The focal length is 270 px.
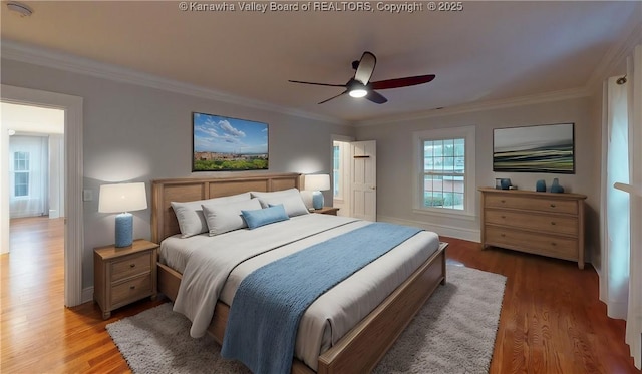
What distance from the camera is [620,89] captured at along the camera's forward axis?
2.28 metres

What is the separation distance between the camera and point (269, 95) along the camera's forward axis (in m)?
3.90

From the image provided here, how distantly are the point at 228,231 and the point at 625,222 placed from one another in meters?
3.64

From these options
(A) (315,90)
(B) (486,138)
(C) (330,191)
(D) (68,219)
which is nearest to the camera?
(D) (68,219)

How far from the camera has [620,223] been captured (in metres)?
2.31

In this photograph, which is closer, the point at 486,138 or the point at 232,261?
the point at 232,261

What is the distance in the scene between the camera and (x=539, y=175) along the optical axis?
4156 millimetres

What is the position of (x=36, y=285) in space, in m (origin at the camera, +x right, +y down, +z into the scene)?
(-3.16, 1.09, 3.04)

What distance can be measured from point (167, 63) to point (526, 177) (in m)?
5.08

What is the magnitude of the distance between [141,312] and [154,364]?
2.85 ft

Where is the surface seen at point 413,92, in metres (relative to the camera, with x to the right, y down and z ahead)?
(1.28, -1.30, 3.78)

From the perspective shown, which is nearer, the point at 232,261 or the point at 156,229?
the point at 232,261

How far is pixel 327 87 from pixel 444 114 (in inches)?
103

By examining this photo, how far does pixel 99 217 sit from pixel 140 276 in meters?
0.76

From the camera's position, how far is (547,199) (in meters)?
3.77

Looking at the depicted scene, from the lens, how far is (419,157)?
5410 millimetres

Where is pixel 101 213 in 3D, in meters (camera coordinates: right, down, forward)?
(-2.20, 0.26, 2.74)

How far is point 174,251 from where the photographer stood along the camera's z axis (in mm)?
2676

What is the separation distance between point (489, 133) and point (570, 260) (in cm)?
214

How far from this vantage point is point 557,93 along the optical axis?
3881 mm

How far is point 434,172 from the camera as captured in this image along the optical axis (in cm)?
527

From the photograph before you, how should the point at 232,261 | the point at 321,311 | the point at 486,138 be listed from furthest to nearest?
the point at 486,138
the point at 232,261
the point at 321,311

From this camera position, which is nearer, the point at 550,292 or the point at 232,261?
the point at 232,261
